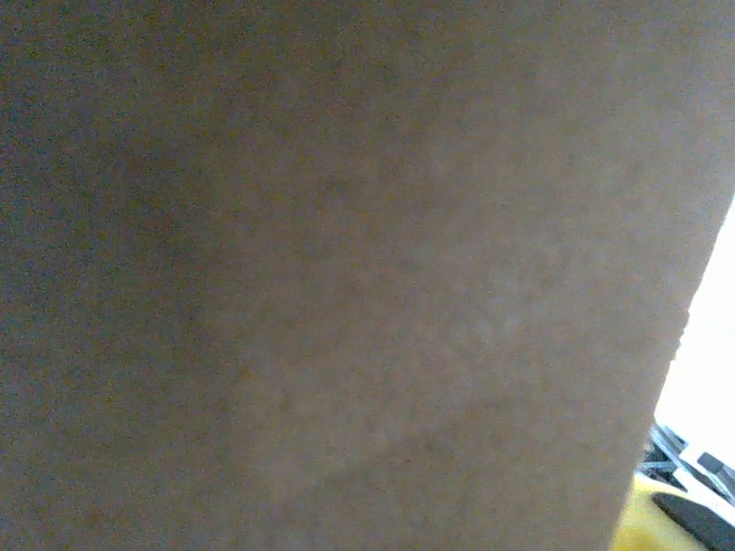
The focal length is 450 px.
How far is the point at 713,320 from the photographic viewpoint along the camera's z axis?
0.357 metres

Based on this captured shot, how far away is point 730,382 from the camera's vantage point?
1.397 ft

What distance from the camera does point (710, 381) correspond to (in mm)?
452
